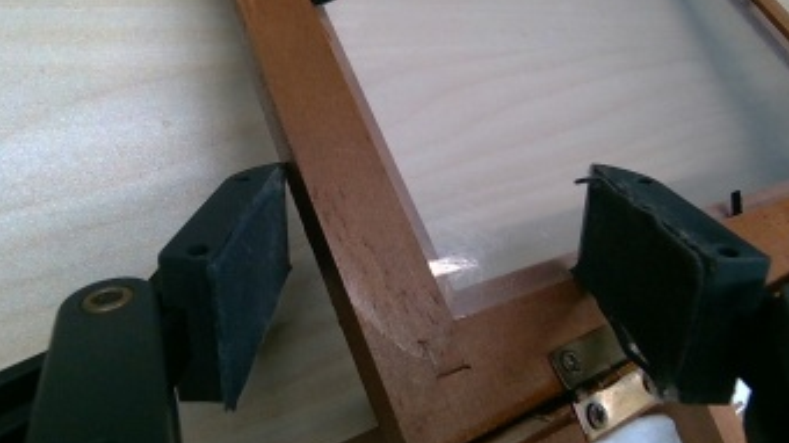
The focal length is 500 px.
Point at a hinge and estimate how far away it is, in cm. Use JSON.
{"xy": [609, 383], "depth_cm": 8.9}
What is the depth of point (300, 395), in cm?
11.5
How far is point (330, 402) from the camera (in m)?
0.117
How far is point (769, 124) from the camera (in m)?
0.259
